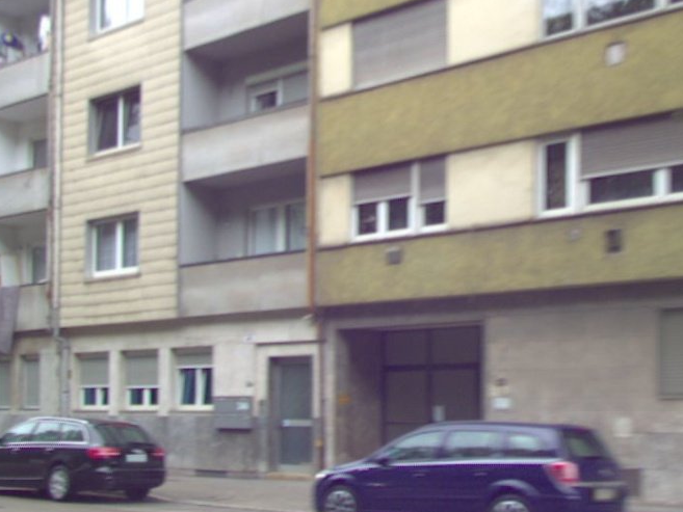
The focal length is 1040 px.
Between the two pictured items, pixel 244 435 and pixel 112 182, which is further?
pixel 112 182

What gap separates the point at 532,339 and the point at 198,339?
8553 millimetres

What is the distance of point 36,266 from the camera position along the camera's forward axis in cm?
2965

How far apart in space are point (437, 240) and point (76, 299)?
10.8 metres

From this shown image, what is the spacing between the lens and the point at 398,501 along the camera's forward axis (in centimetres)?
1318

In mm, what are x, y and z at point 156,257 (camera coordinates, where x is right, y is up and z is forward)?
(-4172, -47, 23913)

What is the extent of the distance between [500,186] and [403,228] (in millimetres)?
2522

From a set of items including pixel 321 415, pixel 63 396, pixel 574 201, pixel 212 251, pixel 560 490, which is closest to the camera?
pixel 560 490

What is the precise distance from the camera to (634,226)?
16160mm

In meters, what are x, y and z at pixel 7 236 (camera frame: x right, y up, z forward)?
(-9.02, 0.48, 28.82)

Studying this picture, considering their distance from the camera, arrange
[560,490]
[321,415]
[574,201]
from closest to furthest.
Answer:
[560,490], [574,201], [321,415]

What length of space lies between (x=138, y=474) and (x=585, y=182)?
8950 mm

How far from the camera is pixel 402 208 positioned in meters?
19.4

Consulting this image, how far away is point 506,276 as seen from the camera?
17626 mm

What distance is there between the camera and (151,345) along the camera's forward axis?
2418 cm

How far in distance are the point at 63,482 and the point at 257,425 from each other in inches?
187

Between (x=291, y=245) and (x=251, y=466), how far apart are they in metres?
4.83

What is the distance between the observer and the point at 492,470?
12.5 metres

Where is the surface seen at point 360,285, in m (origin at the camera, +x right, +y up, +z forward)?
(0.37, -0.56, 19.82)

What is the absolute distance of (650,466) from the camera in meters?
15.8

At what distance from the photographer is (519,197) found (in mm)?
17768

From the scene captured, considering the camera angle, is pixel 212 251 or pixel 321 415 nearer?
pixel 321 415

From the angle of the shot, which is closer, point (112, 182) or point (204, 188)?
point (204, 188)
